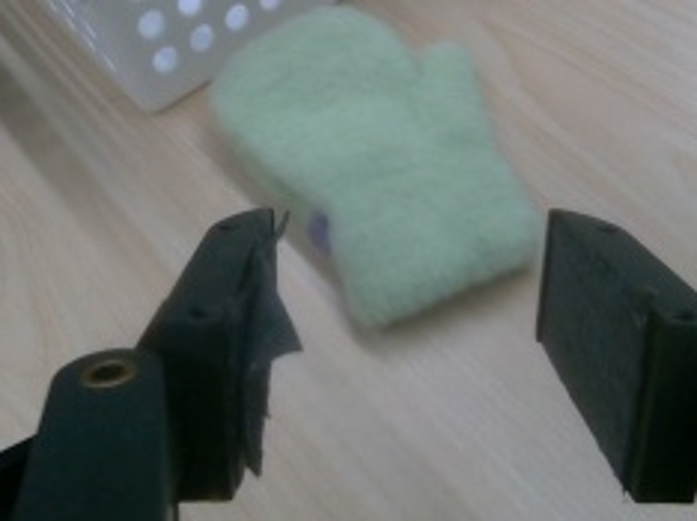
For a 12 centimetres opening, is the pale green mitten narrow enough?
Yes.
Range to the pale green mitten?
20.8 centimetres.
